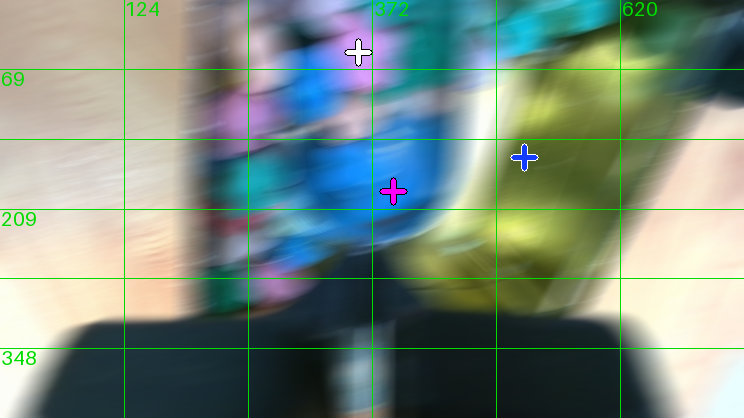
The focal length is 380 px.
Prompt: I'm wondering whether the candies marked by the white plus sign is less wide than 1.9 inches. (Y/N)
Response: Y

